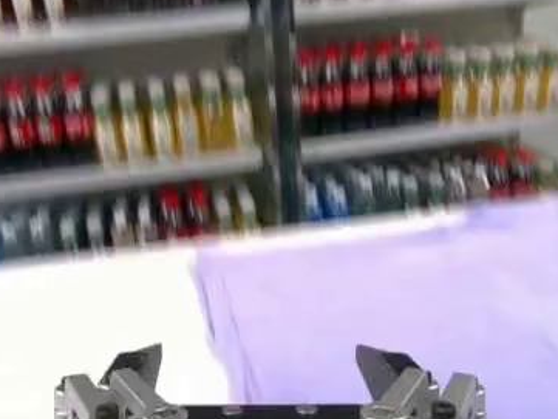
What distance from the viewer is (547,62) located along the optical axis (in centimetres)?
153.6

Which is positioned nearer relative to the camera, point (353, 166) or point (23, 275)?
point (23, 275)

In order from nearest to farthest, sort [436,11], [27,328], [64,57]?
[27,328] < [64,57] < [436,11]

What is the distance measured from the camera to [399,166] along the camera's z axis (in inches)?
59.09

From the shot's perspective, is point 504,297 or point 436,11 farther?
point 436,11

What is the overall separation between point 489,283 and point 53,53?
1178 millimetres

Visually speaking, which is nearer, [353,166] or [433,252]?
[433,252]

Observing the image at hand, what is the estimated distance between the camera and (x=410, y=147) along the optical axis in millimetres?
1522

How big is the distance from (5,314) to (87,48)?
1032 mm

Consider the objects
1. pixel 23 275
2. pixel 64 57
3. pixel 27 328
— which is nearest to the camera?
pixel 27 328

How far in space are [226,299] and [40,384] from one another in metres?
0.146

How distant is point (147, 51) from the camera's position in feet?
4.222

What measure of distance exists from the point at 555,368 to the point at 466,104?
1253 millimetres

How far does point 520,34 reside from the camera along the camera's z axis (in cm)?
150.3

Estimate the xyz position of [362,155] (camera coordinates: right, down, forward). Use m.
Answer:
(0.231, -0.151, 1.486)

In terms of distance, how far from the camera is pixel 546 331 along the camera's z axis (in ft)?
1.143

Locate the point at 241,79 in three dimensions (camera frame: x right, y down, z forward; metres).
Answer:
(-0.100, -0.334, 1.334)

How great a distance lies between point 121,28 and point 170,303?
3.260 ft

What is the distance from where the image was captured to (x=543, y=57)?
1.533 meters

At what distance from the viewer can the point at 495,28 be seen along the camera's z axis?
1.477 meters

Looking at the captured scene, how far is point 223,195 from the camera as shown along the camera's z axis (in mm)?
1422

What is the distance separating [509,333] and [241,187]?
44.57 inches

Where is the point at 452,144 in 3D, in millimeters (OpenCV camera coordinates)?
(495, -185, 1543)
